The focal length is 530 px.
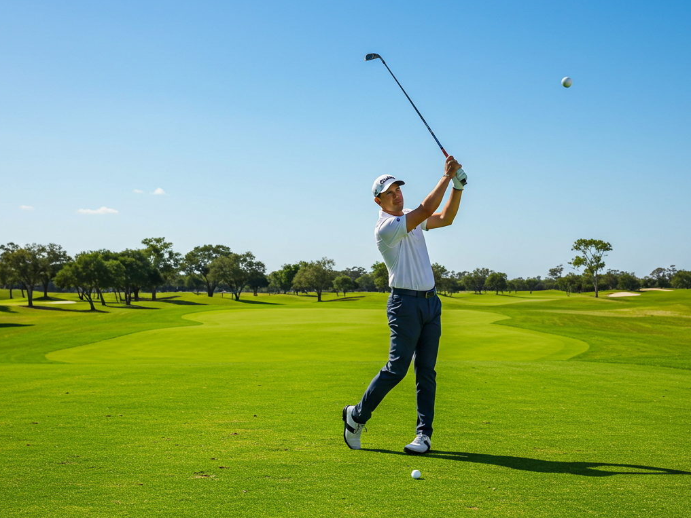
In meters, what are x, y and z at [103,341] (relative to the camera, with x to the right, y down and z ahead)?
(-10.14, 3.49, 22.70)

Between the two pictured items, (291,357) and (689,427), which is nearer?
(689,427)

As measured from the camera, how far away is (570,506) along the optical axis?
3.52 m

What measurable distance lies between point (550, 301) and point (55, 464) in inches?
2944

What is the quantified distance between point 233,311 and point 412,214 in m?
35.2

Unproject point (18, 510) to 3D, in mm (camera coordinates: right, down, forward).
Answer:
(-2135, 1646, 3544)

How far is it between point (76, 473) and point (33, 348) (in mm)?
19930

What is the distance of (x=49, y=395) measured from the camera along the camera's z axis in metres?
8.46

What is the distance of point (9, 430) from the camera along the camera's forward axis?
19.5 feet

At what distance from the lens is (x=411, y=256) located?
5.39 m

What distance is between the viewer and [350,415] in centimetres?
526

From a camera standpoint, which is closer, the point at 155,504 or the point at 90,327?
the point at 155,504

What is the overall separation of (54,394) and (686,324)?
1458 inches

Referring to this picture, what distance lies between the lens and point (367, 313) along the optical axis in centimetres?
3641

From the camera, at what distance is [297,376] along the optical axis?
35.0ft

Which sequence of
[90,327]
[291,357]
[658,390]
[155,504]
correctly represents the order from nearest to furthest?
1. [155,504]
2. [658,390]
3. [291,357]
4. [90,327]

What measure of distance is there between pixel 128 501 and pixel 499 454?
3170 mm

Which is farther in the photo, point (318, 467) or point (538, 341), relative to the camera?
point (538, 341)

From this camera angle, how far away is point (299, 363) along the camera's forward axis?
13303 mm

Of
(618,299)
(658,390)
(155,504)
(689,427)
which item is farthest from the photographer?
(618,299)

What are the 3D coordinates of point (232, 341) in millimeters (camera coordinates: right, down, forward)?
(-4623, 3385, 22060)

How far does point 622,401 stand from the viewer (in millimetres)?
7877

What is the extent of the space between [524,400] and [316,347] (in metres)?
13.0
